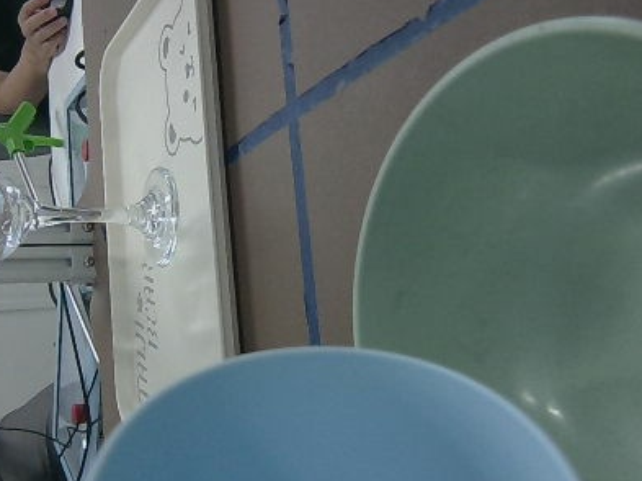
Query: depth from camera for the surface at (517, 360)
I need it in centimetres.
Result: 22.9 cm from the camera.
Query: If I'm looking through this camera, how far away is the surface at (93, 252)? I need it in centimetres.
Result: Its depth is about 68.7 cm.
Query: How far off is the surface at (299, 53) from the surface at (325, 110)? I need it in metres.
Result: Roughly 0.039 m in a straight line.
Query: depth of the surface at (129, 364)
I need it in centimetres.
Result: 59.6 cm, roughly.
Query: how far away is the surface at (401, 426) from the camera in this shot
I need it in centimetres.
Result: The camera is 18.3 cm from the surface at (401, 426).
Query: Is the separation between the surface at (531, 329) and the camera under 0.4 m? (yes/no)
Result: yes
